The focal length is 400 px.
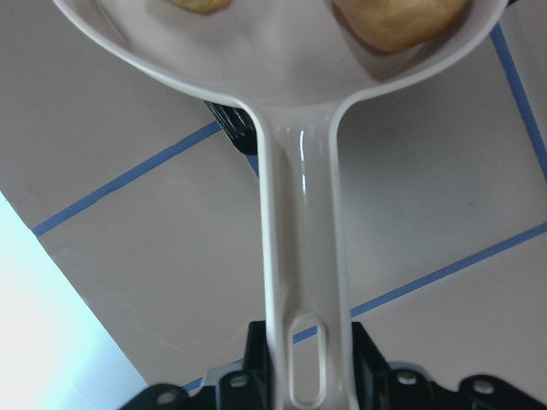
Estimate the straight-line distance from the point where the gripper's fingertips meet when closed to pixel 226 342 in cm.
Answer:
29.2

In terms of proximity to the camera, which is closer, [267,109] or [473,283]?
[267,109]

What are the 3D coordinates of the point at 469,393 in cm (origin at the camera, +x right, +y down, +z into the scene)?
(5.0, 4.8, 10.2)

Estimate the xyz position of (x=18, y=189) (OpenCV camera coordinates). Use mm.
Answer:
(-254, -17, 390)

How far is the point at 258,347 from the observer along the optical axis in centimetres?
12.9

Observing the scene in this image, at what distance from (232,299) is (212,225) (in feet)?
0.273

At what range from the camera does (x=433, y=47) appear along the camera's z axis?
0.198 m

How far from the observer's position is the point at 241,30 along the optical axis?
0.694ft

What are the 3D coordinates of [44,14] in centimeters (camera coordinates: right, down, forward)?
(-20.2, -16.8, 34.4)

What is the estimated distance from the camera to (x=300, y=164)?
0.148 metres

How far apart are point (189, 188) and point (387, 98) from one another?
202 mm

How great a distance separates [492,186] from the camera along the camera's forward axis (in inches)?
14.65

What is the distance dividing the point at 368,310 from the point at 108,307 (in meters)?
0.277

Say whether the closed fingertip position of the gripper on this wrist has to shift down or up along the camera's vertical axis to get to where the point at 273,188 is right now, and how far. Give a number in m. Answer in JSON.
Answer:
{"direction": "up", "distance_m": 0.064}

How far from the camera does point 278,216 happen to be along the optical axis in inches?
5.75

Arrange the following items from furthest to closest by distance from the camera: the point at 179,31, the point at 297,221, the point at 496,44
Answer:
the point at 496,44
the point at 179,31
the point at 297,221

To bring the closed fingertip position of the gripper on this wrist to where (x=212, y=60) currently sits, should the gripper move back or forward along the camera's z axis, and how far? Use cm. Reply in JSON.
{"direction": "forward", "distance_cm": 4.8}

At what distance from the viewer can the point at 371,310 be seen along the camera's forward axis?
41.3 cm

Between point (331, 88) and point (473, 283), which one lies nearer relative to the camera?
point (331, 88)

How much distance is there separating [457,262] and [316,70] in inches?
10.82

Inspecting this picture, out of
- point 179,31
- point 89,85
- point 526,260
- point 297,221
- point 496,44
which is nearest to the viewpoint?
point 297,221

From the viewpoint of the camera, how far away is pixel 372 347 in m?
0.130

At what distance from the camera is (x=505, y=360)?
42.4 centimetres

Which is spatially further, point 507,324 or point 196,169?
point 507,324

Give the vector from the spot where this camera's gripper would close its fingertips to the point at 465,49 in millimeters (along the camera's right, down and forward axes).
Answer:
(66, -123, 3)

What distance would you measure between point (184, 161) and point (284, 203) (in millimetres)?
251

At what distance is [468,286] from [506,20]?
248 mm
